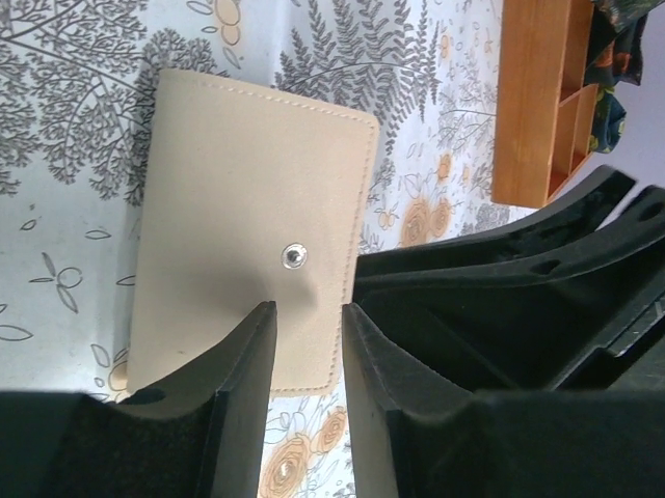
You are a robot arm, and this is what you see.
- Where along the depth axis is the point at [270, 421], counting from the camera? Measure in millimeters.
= 222
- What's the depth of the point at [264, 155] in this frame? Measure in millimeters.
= 142
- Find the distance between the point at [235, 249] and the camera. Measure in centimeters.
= 14.4
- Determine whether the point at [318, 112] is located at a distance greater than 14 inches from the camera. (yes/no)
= no
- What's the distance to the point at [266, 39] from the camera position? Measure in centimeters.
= 17.2
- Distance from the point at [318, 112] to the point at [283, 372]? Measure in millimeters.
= 90
